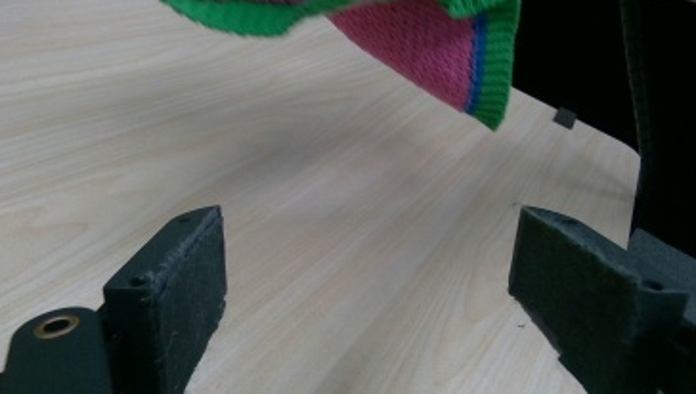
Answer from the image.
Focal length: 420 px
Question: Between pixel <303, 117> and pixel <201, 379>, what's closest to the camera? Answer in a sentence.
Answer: Pixel <201, 379> is closer.

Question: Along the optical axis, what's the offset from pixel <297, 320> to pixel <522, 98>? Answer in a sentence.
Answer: It's 281 millimetres farther away.

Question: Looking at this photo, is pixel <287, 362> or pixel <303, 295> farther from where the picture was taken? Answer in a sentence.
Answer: That would be pixel <303, 295>.

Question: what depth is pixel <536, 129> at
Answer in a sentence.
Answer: It's about 415 millimetres away.

